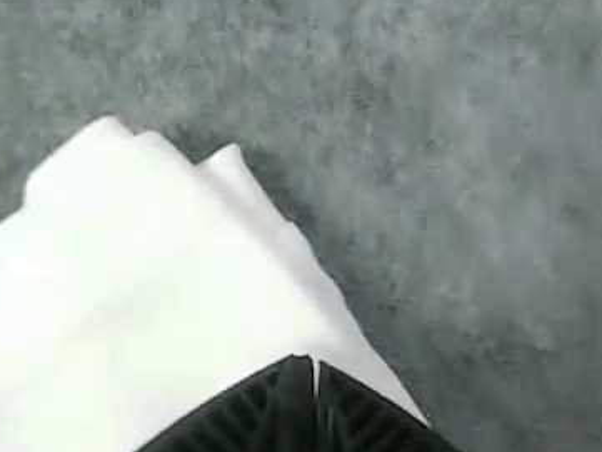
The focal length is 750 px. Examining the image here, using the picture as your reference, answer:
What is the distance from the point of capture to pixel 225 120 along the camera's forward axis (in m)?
0.152

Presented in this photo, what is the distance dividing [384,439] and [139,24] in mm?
92

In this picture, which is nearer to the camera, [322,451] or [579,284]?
[322,451]

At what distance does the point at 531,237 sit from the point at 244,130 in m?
0.064

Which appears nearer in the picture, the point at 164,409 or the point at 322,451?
the point at 322,451

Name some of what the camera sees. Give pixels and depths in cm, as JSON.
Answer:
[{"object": "white shirt", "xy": [62, 324], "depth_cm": 14.1}]

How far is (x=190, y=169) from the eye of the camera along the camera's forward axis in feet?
0.467

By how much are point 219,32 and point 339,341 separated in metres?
0.064

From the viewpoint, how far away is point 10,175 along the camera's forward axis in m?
0.149

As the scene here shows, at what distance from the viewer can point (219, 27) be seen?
15.0 cm

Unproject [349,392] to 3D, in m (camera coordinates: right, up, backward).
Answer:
(0.008, -0.027, -0.120)

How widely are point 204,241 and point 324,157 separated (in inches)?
1.23

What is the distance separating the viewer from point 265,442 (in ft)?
0.365

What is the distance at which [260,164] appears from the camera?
0.153 m

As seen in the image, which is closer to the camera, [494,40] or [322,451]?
[322,451]

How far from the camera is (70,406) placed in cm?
14.1

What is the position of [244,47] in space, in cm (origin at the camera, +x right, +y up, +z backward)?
(-1.1, 3.5, -15.1)

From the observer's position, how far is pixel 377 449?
0.345ft
